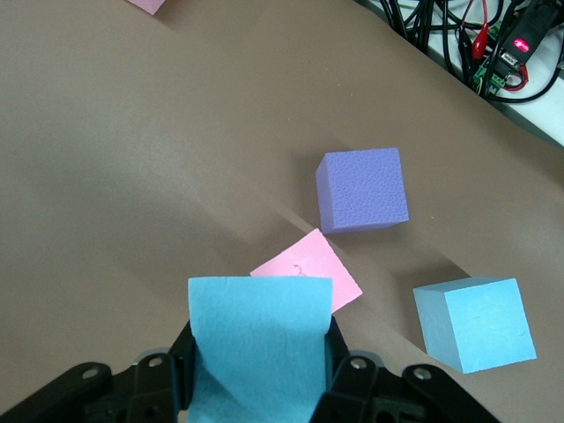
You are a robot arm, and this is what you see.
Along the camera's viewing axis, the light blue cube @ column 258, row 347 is 13.3 cm out.
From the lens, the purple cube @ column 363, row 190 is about 26.8 cm away.
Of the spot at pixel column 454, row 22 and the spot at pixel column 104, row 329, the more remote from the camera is the spot at pixel column 454, row 22.
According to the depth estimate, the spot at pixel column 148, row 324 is 30.3 cm from the camera.
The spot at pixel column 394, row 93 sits 34.7 cm from the camera.
